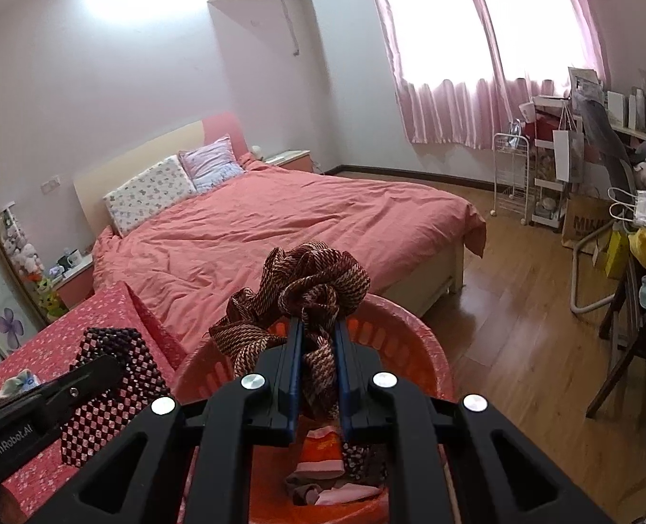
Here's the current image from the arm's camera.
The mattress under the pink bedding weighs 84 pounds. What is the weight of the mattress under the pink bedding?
The mattress weighs 84 pounds.
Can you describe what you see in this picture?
Black gripper jaws hold a bunched, patterned brown cloth over a reddish basket in a bedroom with a pink-covered bed, pink curtains and a wooden floor.
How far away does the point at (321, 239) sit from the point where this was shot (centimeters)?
96.1
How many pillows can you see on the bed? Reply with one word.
Two
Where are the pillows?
The pillows are on the bed, by the headboard.
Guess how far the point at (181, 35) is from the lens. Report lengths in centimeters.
169.1
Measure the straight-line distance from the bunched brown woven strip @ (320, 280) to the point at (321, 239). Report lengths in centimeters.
84.7
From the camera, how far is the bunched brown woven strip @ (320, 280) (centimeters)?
11.9
